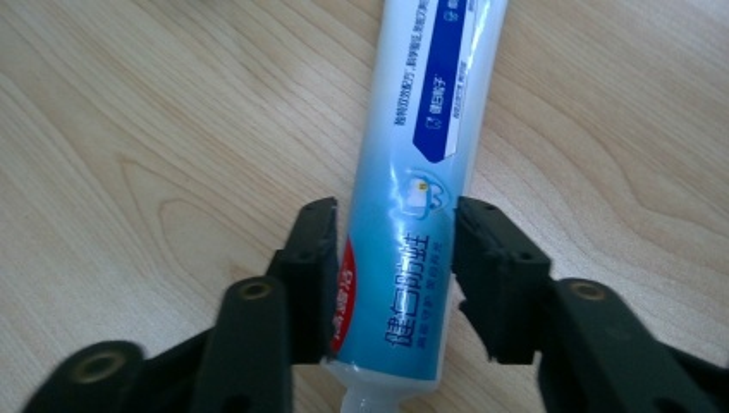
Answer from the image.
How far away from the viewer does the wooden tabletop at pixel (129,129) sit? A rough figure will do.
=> In camera coordinates, the wooden tabletop at pixel (129,129) has a depth of 165 millimeters.
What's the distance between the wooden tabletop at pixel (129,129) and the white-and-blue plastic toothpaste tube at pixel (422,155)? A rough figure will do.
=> Taking depth into account, the wooden tabletop at pixel (129,129) and the white-and-blue plastic toothpaste tube at pixel (422,155) are 131 millimeters apart.
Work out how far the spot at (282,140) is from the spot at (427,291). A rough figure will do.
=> From the spot at (282,140) to the spot at (427,291) it is 95 millimeters.
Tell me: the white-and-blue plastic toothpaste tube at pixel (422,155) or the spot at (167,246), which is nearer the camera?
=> Of the white-and-blue plastic toothpaste tube at pixel (422,155) and the spot at (167,246), the shallower in depth is the white-and-blue plastic toothpaste tube at pixel (422,155).
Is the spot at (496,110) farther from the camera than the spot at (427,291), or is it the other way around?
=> Of the spot at (496,110) and the spot at (427,291), the one with the larger depth is the spot at (496,110).
